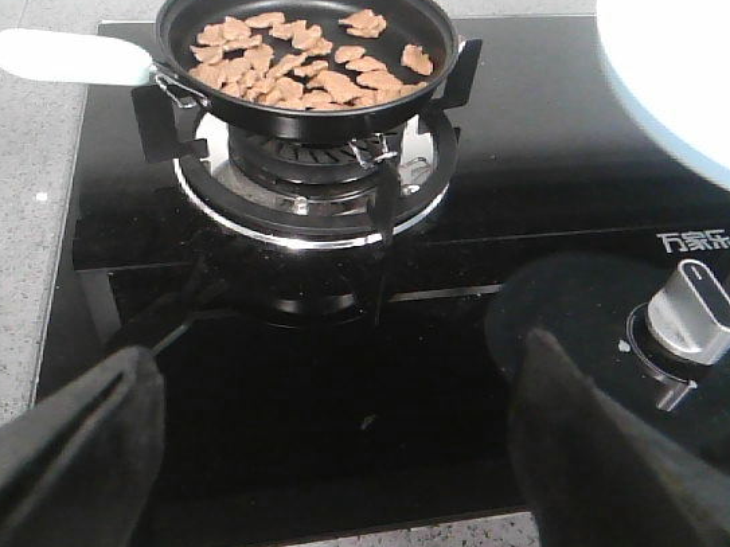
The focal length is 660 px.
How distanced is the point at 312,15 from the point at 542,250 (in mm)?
204

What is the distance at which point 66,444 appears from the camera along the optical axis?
0.080 meters

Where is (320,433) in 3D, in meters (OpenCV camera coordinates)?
(-0.020, 0.072, 0.298)

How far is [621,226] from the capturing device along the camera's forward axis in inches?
15.85

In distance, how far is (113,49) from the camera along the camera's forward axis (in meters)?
0.294

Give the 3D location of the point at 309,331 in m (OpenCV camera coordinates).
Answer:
(-0.028, 0.029, 0.334)

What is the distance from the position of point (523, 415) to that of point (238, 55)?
1.044 feet

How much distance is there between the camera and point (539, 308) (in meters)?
0.356

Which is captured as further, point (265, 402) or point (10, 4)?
point (10, 4)

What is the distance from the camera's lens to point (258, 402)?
1.003 ft

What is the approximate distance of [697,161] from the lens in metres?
0.291

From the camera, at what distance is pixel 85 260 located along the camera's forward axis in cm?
35.5

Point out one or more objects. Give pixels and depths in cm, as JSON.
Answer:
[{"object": "white handle", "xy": [65, 57], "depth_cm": 27.8}, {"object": "meat", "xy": [293, 59], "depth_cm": 36.6}, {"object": "black frying pan", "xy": [184, 14], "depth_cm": 37.5}]

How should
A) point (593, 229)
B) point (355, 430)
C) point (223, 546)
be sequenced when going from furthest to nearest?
point (593, 229), point (355, 430), point (223, 546)

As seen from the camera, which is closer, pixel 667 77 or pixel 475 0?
pixel 667 77

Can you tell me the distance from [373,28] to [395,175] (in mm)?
129

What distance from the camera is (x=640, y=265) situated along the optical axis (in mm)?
382

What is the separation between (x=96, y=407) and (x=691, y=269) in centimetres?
31.2
